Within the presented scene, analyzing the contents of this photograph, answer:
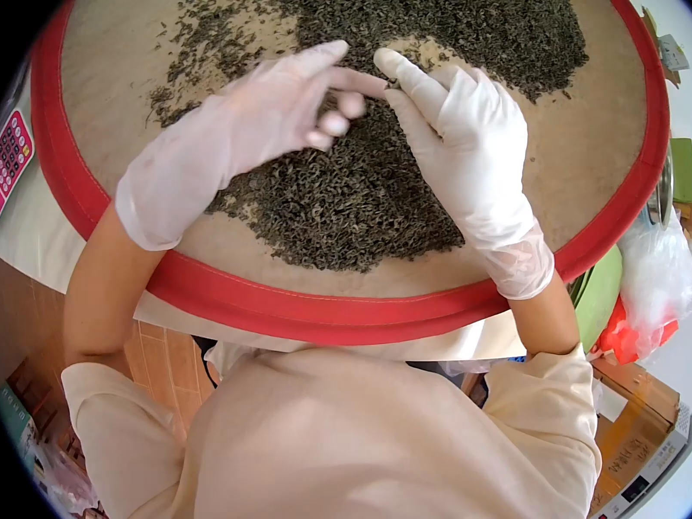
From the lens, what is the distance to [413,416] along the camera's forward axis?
0.186m

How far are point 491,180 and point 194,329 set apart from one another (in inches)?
12.75

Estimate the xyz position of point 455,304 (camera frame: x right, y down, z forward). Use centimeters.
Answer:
(11.3, 4.7, 25.7)

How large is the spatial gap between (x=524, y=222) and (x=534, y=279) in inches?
2.27

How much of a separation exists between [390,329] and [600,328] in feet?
1.874

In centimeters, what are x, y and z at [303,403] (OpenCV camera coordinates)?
(-4.0, 12.5, 20.7)

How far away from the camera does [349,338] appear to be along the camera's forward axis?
0.244 m

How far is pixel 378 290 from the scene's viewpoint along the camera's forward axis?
0.266m

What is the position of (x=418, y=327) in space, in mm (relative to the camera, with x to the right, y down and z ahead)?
(72, 68, 252)

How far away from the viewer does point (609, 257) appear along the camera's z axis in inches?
13.58

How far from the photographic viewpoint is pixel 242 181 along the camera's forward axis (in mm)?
233

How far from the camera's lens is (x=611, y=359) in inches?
21.06

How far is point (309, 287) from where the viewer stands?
25.2cm

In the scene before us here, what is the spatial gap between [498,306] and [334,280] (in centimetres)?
18.3

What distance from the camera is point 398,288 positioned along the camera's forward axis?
270mm

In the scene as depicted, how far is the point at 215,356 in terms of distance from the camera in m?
0.409

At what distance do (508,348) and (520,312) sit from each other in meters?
0.203
